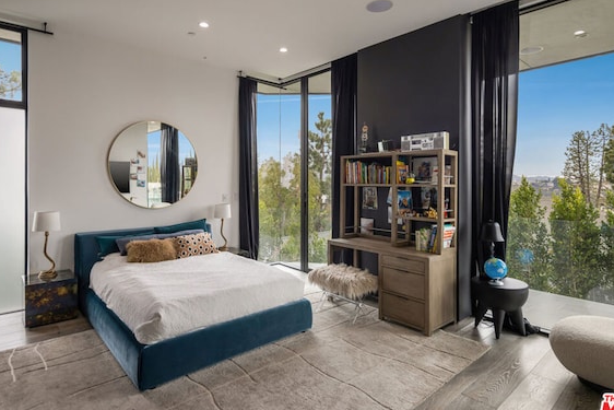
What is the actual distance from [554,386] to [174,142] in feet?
14.6

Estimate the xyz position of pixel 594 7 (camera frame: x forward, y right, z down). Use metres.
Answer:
(2.84, 2.30, -1.58)

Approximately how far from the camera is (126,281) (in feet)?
9.88

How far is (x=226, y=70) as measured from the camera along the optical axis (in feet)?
16.5

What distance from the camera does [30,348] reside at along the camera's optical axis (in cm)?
290

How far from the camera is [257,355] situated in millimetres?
2819

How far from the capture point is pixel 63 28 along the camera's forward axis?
12.0ft

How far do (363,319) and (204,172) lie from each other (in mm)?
2859

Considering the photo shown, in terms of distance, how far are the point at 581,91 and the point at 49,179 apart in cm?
509

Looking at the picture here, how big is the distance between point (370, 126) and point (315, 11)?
141cm

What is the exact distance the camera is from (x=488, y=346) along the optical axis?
2.98 m

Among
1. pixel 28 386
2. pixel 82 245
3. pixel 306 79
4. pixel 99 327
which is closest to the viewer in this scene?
pixel 28 386

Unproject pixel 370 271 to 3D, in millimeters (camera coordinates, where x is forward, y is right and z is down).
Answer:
(4251, 757, 788)

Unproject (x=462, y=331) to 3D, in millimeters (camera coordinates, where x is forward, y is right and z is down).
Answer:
(3280, 1414, 1150)

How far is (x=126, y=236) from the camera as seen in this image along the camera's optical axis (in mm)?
4042

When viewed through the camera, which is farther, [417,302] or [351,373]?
[417,302]

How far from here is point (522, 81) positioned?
10.7 ft

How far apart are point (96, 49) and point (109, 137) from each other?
969 mm

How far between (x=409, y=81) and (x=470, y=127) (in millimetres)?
813

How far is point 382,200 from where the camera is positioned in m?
4.11

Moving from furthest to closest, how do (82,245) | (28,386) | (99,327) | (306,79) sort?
(306,79)
(82,245)
(99,327)
(28,386)

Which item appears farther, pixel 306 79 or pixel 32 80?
pixel 306 79

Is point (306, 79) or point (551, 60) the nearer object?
point (551, 60)
